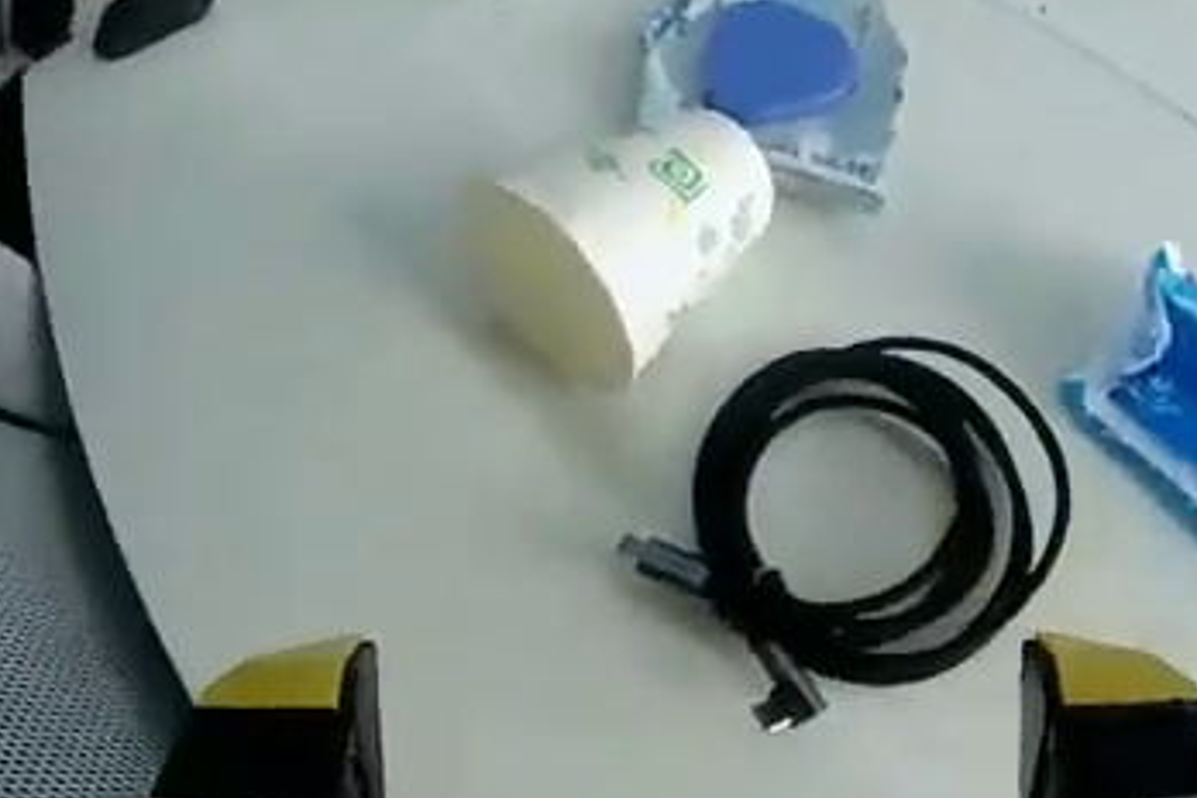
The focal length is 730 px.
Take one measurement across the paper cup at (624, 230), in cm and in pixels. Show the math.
True span ≈ 6.1 cm
Edge pixels: (543, 160), (699, 295)
Span in the image = √((699 - 543)² + (295 - 160)²) = 206 px
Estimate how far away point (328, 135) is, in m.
0.301
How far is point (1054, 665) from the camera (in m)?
0.094
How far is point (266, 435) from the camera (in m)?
0.209
